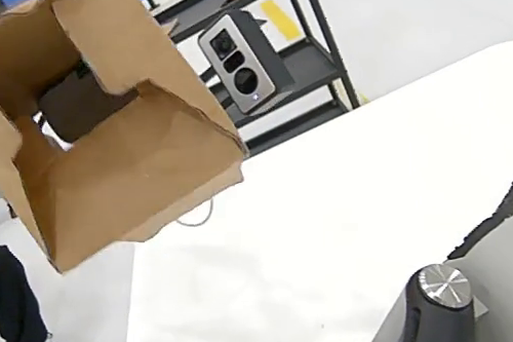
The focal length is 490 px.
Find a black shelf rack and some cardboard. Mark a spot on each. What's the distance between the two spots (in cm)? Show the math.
Black shelf rack: pixel (311, 75), depth ≈ 147.7 cm
Cardboard: pixel (165, 150), depth ≈ 17.5 cm
Gap in the image plane ≈ 44.9 cm
Depth gap = 147.7 − 17.5 = 130.2 cm
Straight-line distance = √(gap in the image plane² + depth gap²) = √(44.9² + 130.2²) = 137.7 cm
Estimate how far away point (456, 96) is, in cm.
59.8
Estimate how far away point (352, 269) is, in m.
0.483
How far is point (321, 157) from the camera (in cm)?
64.9
